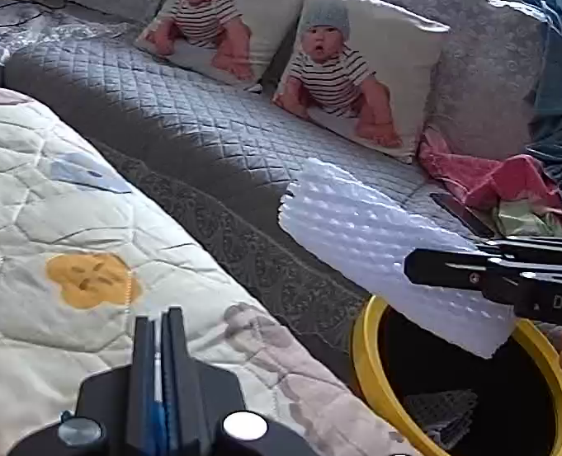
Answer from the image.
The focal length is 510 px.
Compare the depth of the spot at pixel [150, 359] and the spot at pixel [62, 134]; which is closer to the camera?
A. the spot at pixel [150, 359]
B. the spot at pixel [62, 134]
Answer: A
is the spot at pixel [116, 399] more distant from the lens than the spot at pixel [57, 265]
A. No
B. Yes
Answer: A
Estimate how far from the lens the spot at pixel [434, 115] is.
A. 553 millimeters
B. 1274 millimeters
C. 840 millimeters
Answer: B
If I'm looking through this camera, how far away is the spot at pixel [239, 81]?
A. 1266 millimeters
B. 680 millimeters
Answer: A
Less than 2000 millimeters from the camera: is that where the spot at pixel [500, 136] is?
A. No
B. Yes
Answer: B
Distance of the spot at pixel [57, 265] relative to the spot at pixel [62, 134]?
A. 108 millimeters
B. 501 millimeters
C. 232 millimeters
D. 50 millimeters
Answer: C
